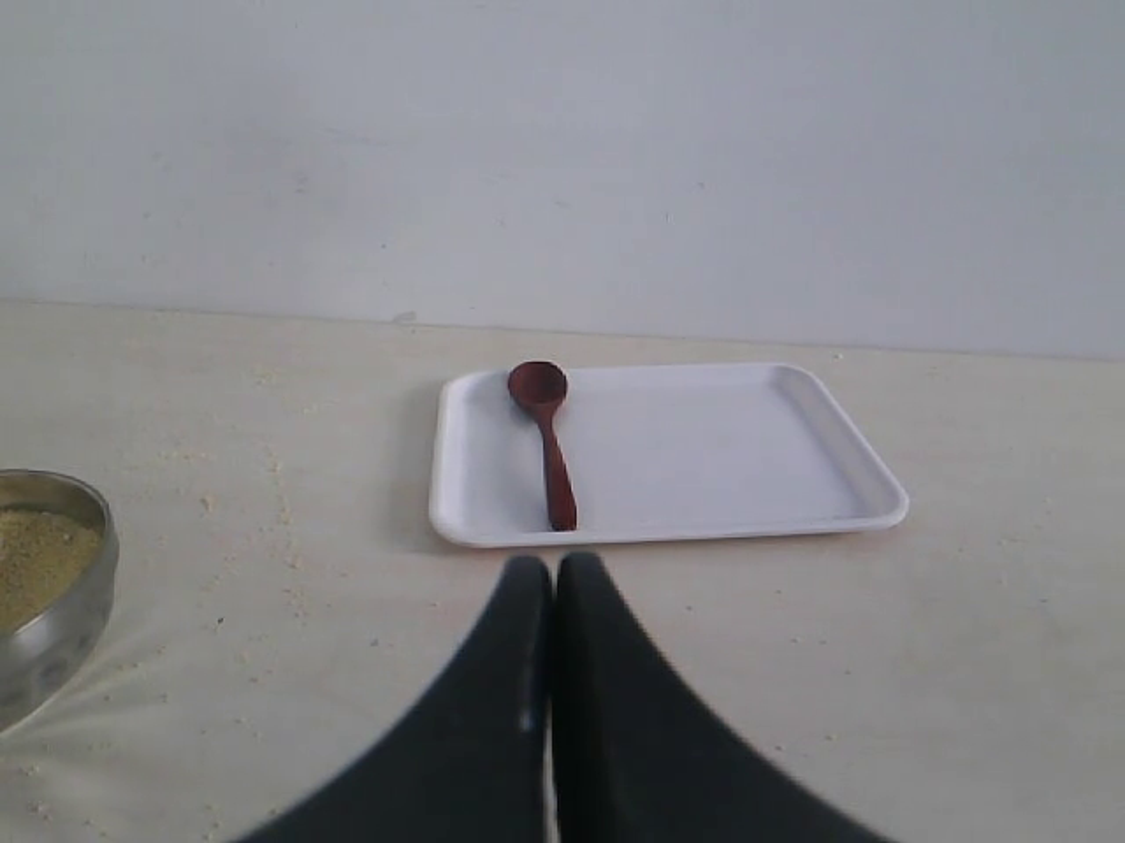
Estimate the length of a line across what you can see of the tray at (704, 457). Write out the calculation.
True size ~ 26.6 cm
Edge pixels: (433, 454), (876, 454)
Apparent size = 876 - 433 = 443 px
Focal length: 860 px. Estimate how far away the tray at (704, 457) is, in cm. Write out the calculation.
Depth = focal length * true size / apparent size = 860 * 26.6 / 443 = 51.6 cm
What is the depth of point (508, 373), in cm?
61.2
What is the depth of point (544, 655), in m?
0.090
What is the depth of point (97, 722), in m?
0.359
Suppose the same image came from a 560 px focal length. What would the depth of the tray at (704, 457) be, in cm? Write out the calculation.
Depth = focal length * true size / apparent size = 560 * 26.6 / 443 = 33.6 cm
